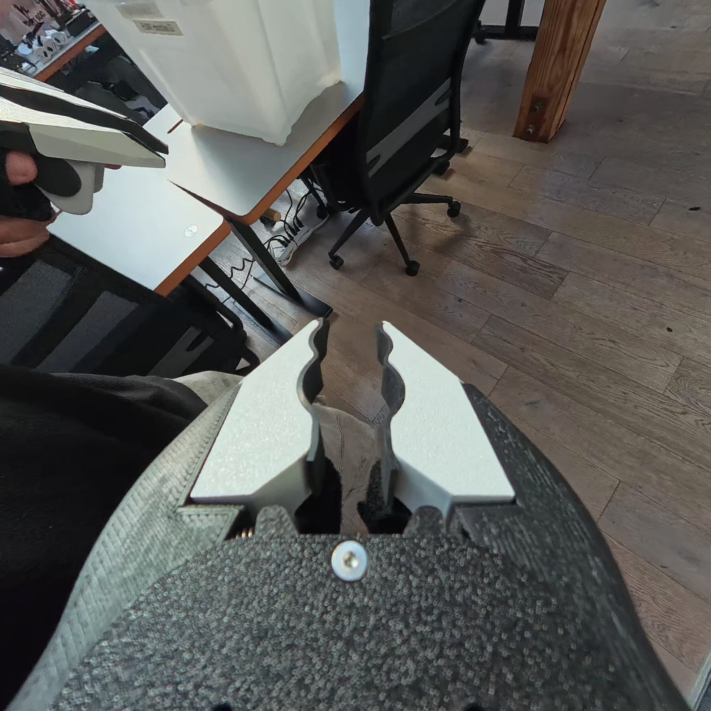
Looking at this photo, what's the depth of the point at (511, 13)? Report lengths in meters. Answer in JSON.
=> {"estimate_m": 1.843}
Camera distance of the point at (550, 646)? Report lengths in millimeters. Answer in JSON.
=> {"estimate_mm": 41}
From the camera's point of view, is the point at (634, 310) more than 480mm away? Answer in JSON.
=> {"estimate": true}
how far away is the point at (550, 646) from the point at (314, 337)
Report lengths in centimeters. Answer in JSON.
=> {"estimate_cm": 10.0}
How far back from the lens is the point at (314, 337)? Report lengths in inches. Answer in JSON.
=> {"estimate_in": 4.7}
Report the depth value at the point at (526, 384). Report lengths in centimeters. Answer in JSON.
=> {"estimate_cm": 111.9}
